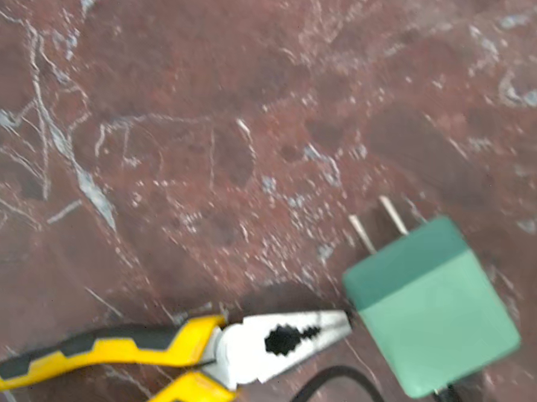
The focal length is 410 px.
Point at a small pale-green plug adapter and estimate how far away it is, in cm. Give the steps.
Location: (423, 296)
Endpoints: (364, 321), (477, 258)
Size in pixels = √((477 − 364)² + (321 − 258)²) = 129 px
Actual size ≈ 4.0 cm
Distance = focal length × actual size ÷ size in pixels = 410 × 4.0 ÷ 129 = 12.7 cm
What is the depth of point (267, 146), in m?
0.178
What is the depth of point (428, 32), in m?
0.163
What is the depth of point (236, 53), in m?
0.185
